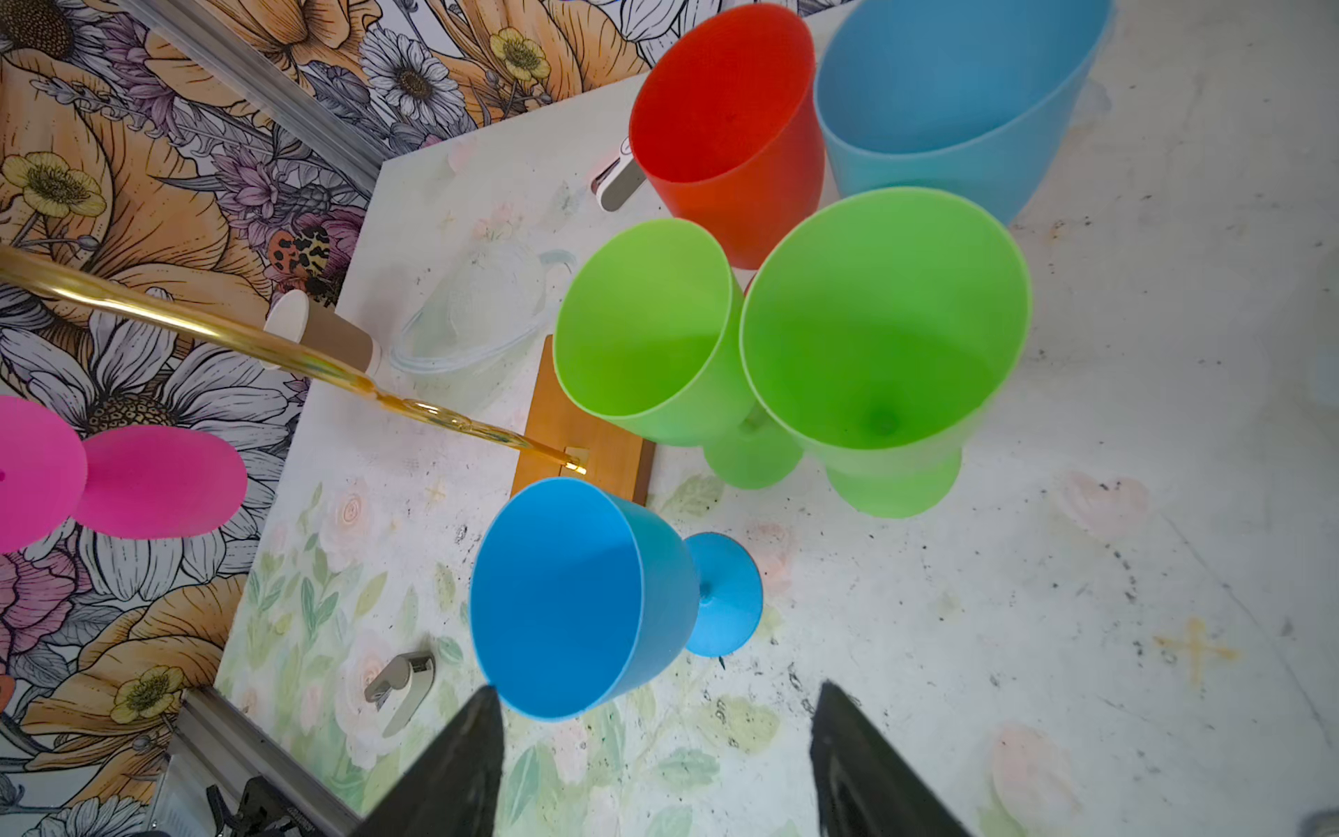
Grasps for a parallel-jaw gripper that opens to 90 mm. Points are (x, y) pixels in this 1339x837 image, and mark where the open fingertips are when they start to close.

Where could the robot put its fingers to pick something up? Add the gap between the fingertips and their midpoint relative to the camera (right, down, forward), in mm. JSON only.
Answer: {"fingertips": [[586, 725], [667, 501]], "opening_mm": 90, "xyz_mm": [-12, 65, 193]}

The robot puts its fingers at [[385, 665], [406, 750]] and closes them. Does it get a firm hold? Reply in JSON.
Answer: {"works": true}

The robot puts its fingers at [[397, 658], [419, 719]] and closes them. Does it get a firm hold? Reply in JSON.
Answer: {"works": true}

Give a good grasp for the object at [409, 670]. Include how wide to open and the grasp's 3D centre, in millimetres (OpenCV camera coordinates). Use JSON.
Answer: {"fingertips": [[391, 652], [423, 727]], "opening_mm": 76, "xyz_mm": [-222, 203, 417]}

